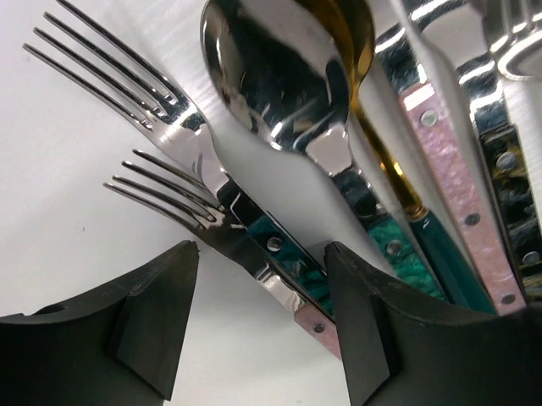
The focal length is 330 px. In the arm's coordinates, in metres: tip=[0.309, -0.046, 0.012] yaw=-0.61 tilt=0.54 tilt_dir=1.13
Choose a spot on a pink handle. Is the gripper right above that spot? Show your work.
Pink handle: at (420, 101)
Going straight down, the gripper lands at: (260, 243)
Error right in the image: about 0.059 m
Error up in the image: about 0.061 m
Image right, in the arm's axes = (cos(yaw), sin(yaw)) = (cos(-0.61), sin(-0.61)) = (0.820, -0.573)
Image up, in the arm's axes = (-sin(yaw), cos(yaw)) = (0.573, 0.820)
Move = error right * image right + error up * image up = 0.059 * (0.820, -0.573) + 0.061 * (0.573, 0.820) = (0.083, 0.016) m
Target = tip + move = (0.309, -0.046) + (0.083, 0.016) = (0.392, -0.030) m
Length of the move = sqrt(0.083^2 + 0.016^2) = 0.085 m
Lined up (within 0.02 m)? 0.085 >= 0.02, so no
